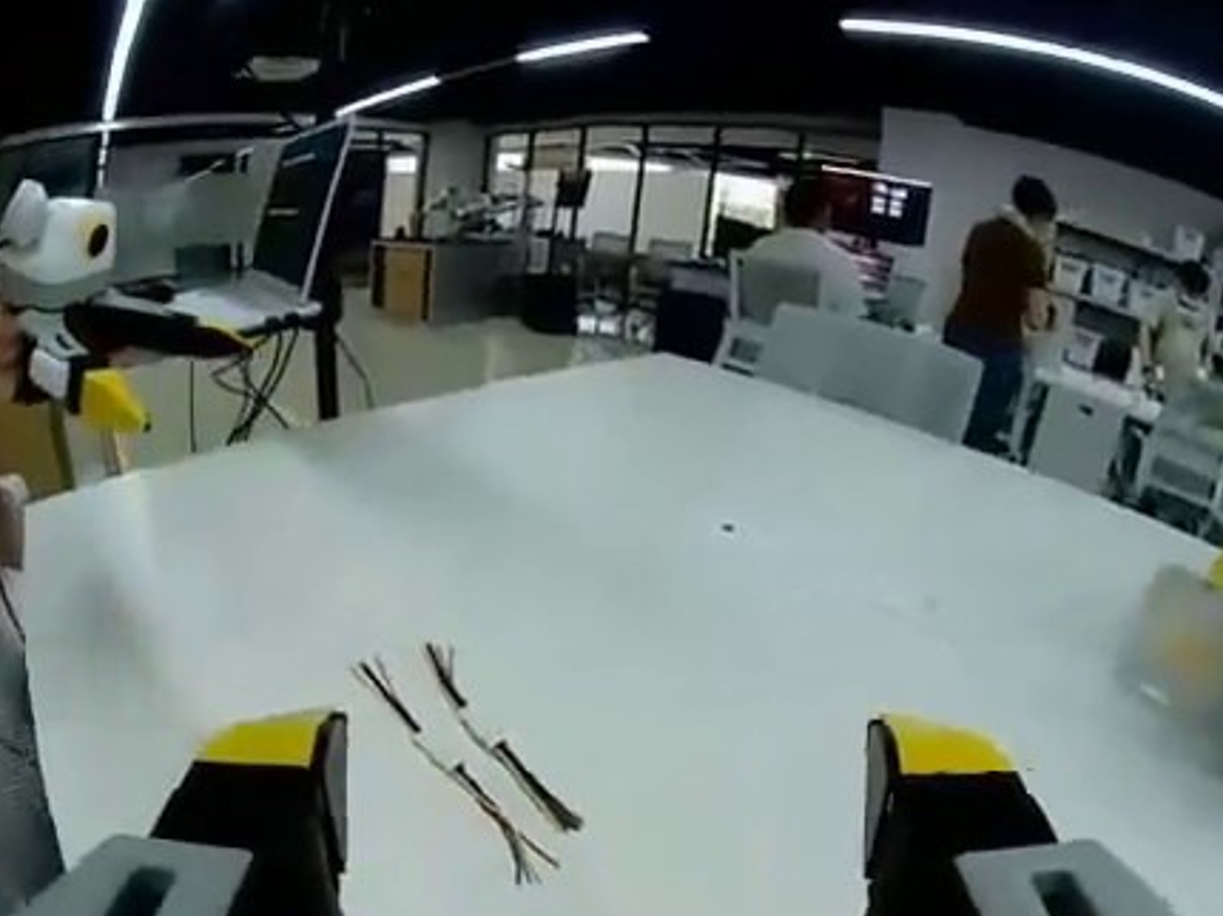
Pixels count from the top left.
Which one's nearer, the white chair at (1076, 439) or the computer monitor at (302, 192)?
The computer monitor.
